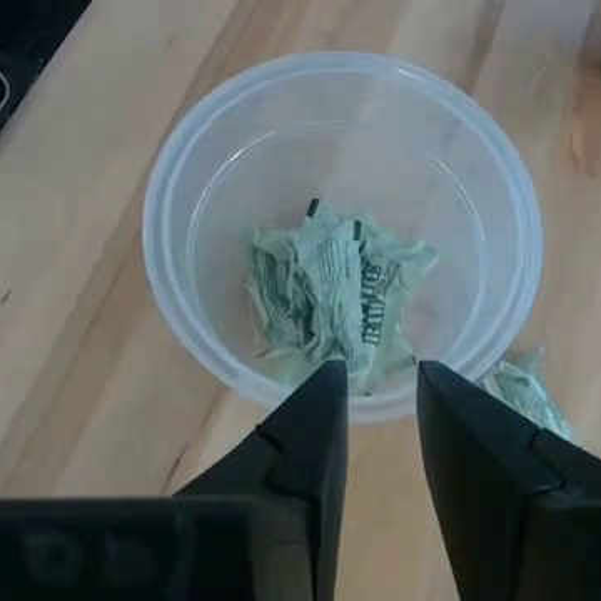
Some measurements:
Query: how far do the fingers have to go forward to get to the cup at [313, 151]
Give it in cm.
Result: 9.7 cm
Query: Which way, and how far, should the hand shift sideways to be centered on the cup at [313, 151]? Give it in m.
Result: Left by 0.020 m
